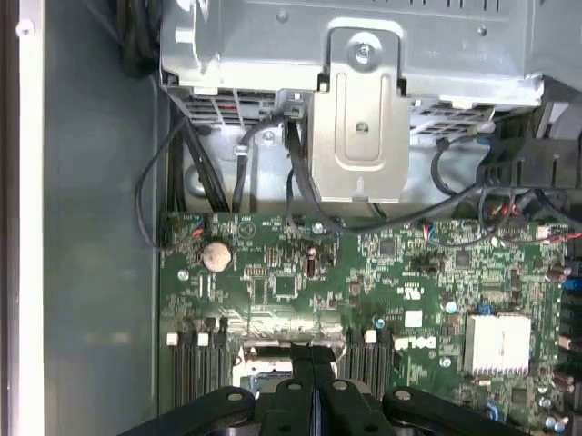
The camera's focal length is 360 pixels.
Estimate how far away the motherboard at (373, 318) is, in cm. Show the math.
Real span ≈ 30.4 cm
Opposite edges: (159, 307), (557, 328)
Apparent span = √((557 - 159)² + (328 - 307)²) = 399 px
Distance from the camera = focal length · real span / apparent span = 360 · 30.4 / 399 = 27.4 cm
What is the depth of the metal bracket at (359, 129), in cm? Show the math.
Real span ≈ 8.4 cm
Opposite edges: (359, 28), (359, 199)
Apparent span = 199 - 28 = 171 px
Distance from the camera = focal length · real span / apparent span = 360 · 8.4 / 171 = 17.7 cm
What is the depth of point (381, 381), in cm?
26.6
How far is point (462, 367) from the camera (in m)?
0.275
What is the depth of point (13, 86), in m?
0.108
